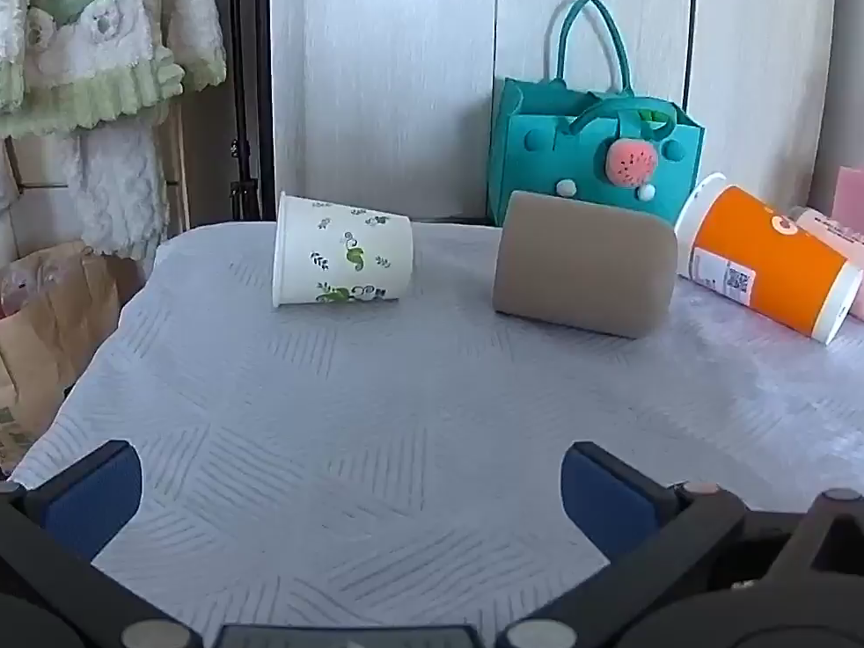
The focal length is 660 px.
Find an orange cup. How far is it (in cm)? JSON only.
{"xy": [739, 244], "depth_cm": 38.2}
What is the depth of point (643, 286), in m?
0.340
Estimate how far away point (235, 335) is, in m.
0.365
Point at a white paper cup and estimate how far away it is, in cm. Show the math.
Position in the image: (333, 253)
Opposite edges: (274, 249), (413, 259)
Apparent size = √((413 − 274)² + (259 − 249)²) = 139 px
Actual size ≈ 8.1 cm
Distance = focal length × actual size ÷ apparent size = 660 × 8.1 ÷ 139 = 38.5 cm
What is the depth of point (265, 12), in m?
0.876
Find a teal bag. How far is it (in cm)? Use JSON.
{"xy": [553, 134], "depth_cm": 79.2}
